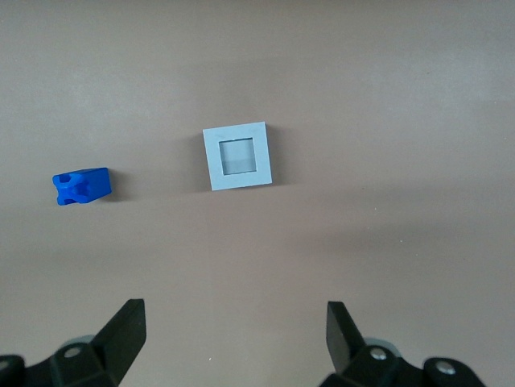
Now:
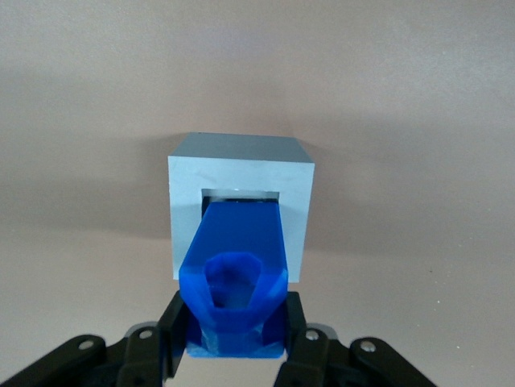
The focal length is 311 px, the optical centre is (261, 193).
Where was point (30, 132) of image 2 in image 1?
[135, 144]
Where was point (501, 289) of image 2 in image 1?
[411, 193]
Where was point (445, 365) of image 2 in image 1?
[396, 256]
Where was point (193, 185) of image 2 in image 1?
[213, 141]
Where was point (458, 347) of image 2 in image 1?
[400, 240]
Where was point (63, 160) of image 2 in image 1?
[150, 155]
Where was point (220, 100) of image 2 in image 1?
[221, 111]
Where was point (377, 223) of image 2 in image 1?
[319, 162]
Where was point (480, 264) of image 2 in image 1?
[391, 178]
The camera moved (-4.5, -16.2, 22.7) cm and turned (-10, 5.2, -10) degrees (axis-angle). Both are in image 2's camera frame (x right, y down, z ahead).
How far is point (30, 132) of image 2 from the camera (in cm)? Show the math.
Match in image 1: (135, 144)
Lens distortion: small
Without the rotation = (135, 144) rotated by (10, -5.2, 10) degrees = (110, 57)
Shift in x = 110 - 30 = 80 px
Pixels from centre = 110 - 261 = -151 px
Depth = (focal length · move right - pixels from centre · move ahead) / shift = (311 · (-4.5) - (-151) · 22.7) / 80 = (-1399.5 - (-3427.7)) / 80 = 2028.2 / 80 = 25.4 cm
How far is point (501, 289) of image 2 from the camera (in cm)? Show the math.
Match in image 1: (411, 193)
Lens distortion: small
Without the rotation = (411, 193) rotated by (10, -5.2, 10) degrees = (381, 163)
Shift in y = 163 - 289 = -126 px
Pixels from centre = 163 - 193 = -30 px
Depth = (focal length · move down - pixels from centre · move ahead) / shift = (311 · (-16.2) - (-30) · 22.7) / (-126) = (-5038.2 - (-681)) / (-126) = -4357.2 / (-126) = 34.6 cm
